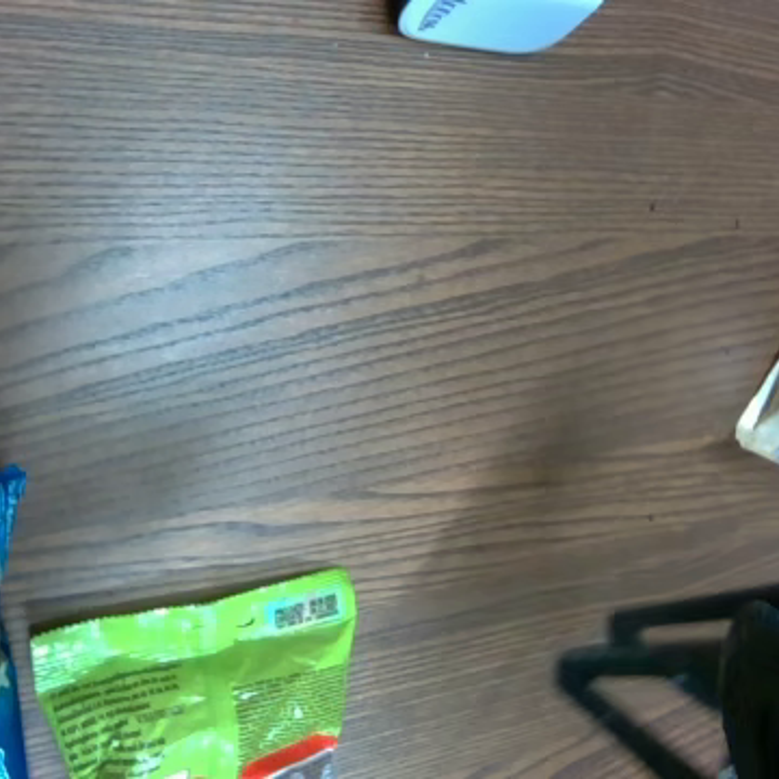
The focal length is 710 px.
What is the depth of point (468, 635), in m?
0.372
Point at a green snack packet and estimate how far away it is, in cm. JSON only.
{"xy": [191, 691], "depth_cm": 29.8}
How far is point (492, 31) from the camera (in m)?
0.332
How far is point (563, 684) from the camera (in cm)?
25.8
